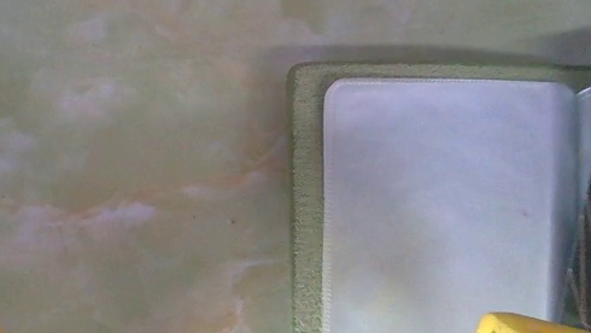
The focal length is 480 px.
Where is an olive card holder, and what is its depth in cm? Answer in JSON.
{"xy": [436, 245], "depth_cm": 12.2}
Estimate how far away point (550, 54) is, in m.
0.126
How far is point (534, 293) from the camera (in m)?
0.123
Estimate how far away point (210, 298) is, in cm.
12.2
